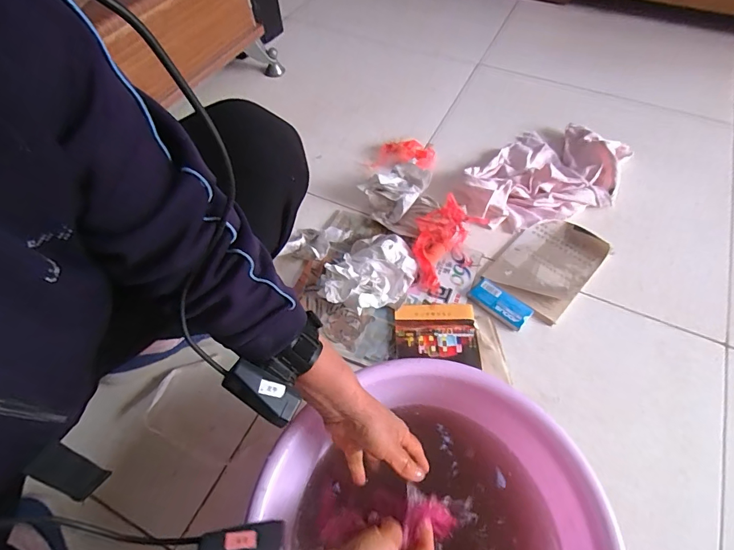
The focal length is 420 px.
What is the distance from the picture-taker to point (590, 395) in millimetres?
619

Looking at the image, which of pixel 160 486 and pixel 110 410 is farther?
pixel 110 410

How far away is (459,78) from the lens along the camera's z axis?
3.550ft

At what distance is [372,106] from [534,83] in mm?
420

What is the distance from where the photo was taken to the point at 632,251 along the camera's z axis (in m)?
0.744

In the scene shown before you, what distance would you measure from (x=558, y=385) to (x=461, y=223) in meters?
0.305

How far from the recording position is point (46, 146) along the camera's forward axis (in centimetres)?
20.5

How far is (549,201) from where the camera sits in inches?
31.14

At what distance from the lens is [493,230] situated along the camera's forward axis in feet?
2.560

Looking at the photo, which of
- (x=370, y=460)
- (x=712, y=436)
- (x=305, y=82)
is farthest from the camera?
(x=305, y=82)

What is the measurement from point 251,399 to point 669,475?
0.567 m

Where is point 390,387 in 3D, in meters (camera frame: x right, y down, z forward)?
(0.029, 0.140, 0.518)

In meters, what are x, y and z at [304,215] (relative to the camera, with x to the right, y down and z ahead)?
(-0.125, -0.118, 0.826)

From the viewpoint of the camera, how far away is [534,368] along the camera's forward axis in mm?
640

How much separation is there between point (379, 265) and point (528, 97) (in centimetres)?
66.7

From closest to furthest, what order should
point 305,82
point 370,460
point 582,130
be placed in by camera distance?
point 370,460 < point 582,130 < point 305,82

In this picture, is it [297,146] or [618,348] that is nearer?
[297,146]

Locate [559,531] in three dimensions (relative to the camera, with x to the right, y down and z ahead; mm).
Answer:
(213, 284, 461)

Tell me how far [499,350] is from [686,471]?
11.12 inches

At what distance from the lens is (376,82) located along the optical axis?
114.8 centimetres

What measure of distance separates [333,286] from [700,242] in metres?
0.654

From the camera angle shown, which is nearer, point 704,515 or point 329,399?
point 329,399

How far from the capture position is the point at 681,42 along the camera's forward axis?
1085 mm
